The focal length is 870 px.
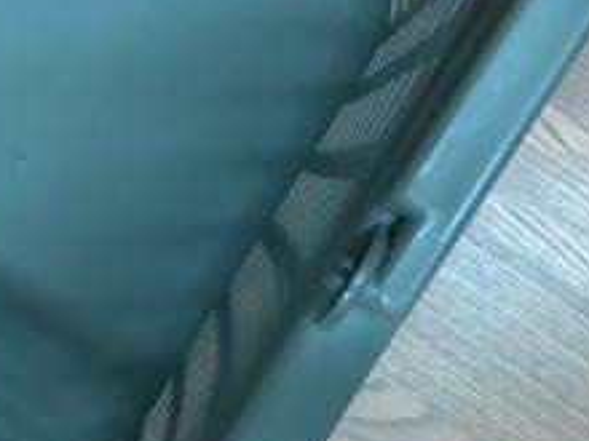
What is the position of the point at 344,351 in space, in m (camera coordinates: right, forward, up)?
(0.009, 0.164, -0.025)

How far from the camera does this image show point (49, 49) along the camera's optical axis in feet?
1.370

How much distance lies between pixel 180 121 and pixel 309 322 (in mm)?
266

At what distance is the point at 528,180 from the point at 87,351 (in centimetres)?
23.3

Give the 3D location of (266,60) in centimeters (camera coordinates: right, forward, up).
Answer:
(-1.3, 41.6, 7.7)

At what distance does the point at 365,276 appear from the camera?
16.0cm

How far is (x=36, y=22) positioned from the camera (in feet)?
1.369

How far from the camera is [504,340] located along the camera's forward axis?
43.7 cm

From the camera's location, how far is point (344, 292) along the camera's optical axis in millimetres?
162

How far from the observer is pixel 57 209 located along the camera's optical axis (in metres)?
0.419

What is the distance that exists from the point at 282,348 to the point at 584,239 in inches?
12.11

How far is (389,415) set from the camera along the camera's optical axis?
439 millimetres

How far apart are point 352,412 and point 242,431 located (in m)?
0.282

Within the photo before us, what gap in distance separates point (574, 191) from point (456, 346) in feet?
0.322

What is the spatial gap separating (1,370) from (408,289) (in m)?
0.314

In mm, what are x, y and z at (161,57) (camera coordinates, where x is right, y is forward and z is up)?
(-63, 417, 78)

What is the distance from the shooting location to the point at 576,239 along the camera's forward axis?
0.436 m

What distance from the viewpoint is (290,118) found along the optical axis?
0.416 m
